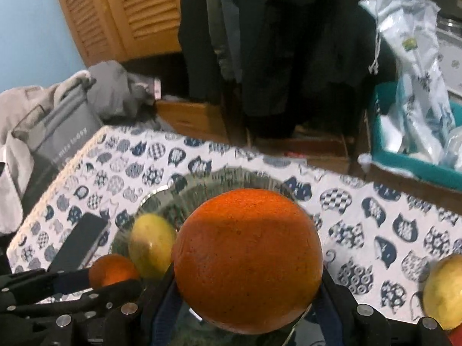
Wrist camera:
Query: Suppose the yellow fruit at pixel (153,237) stays put and the large orange at pixel (247,257) gets nudged away from it. Seen from the camera, does the large orange at pixel (247,257) slide right or left?
Result: right
Query: If this image were displayed normally, would the yellow fruit at pixel (153,237) show up on the left or right half?
Result: left
Query: Suppose scene points in front of the lens get negative z values. Which object's z is the minimum of the two, the large orange at pixel (247,257) or the yellow fruit at pixel (153,237)?
Result: the yellow fruit
